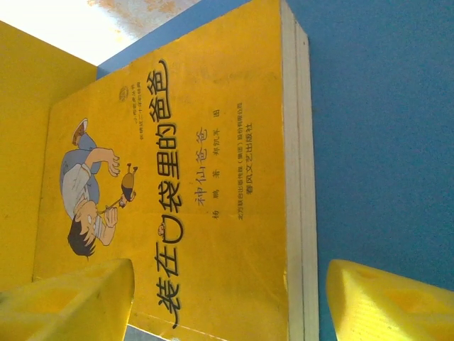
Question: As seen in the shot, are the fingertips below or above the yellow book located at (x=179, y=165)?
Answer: In the shot, the fingertips are below the yellow book located at (x=179, y=165).

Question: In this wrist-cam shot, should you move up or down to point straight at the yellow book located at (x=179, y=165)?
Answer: Camera frame says up.

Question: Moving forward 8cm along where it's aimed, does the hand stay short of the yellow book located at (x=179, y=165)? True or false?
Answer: false

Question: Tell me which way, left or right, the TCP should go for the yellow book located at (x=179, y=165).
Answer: Left.

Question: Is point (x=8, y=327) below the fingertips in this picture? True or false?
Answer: True.

